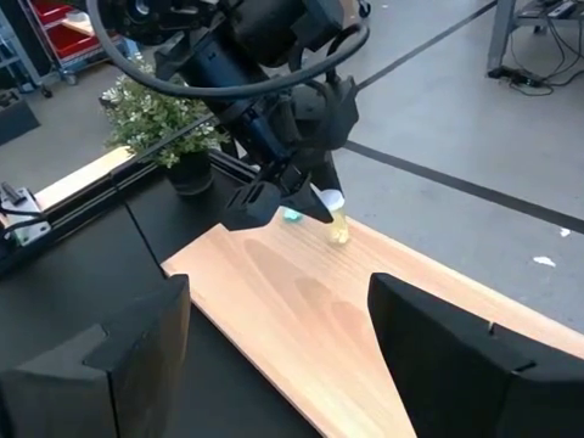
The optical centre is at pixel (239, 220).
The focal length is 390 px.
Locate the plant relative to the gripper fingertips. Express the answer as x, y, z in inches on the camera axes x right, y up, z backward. (-4.9, 6.0, -15.3)
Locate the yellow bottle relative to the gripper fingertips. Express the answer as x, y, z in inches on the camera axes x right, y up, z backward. (3.2, 1.7, -11.5)
